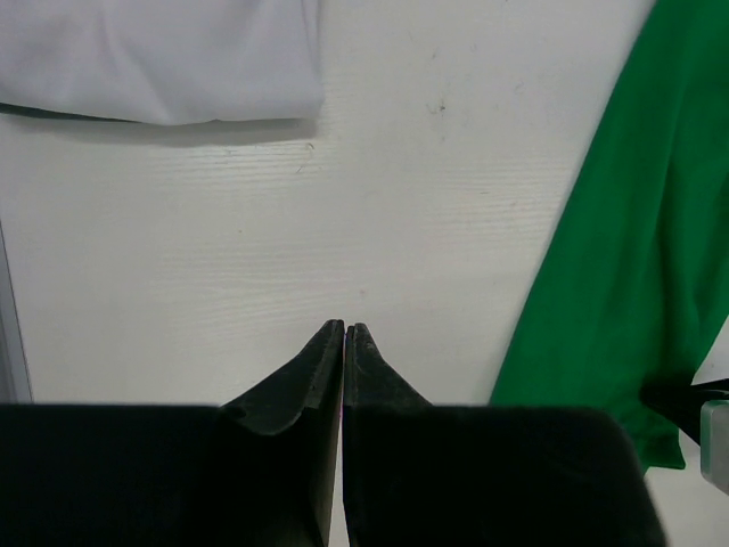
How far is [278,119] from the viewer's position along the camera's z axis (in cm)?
29.0

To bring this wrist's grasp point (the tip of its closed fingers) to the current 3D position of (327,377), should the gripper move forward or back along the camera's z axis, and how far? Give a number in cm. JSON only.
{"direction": "back", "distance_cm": 5.4}

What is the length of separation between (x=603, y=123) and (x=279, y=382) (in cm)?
33.8

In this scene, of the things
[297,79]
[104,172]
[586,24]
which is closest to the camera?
[297,79]

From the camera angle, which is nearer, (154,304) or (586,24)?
(154,304)

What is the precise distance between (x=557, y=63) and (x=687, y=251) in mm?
182

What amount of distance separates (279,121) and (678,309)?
0.340 meters

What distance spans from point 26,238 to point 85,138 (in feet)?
0.237

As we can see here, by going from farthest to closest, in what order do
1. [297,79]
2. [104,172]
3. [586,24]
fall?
[586,24]
[104,172]
[297,79]

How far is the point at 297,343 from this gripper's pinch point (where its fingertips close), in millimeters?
165

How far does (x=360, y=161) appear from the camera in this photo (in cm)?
30.2

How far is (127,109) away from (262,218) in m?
0.098

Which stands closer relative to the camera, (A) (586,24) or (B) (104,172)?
(B) (104,172)

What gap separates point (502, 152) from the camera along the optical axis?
319 mm

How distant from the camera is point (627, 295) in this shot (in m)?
0.346

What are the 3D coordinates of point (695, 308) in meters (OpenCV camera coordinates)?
(0.274, 0.022, 0.359)

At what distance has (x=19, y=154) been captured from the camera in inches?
10.51

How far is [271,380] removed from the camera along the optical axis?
9.4 centimetres

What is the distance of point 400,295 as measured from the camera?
0.317 meters

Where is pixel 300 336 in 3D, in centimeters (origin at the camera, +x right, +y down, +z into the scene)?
(-4.1, 3.9, 30.8)

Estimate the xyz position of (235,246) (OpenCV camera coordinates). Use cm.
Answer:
(-8.2, -2.2, 29.4)

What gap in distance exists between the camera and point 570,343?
1.125ft

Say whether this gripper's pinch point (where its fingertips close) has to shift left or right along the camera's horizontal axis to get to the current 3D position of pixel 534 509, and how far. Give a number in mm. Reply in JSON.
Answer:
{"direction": "right", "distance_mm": 17}

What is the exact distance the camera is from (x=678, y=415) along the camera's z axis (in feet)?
1.052

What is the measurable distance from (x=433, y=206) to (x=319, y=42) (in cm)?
13.2

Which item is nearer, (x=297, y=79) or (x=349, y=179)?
(x=297, y=79)

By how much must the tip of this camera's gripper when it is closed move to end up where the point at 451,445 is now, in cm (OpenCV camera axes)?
(1.2, -0.5, -11.8)
